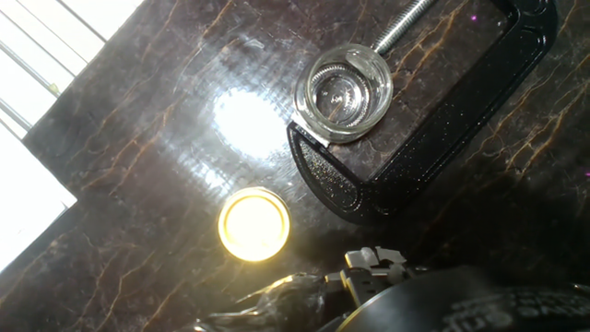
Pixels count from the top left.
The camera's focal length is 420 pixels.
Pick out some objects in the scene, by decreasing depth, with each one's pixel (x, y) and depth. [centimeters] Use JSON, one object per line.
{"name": "gold jar lid", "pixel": [254, 223], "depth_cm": 41.5}
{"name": "clear glass jar", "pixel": [348, 88], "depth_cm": 40.6}

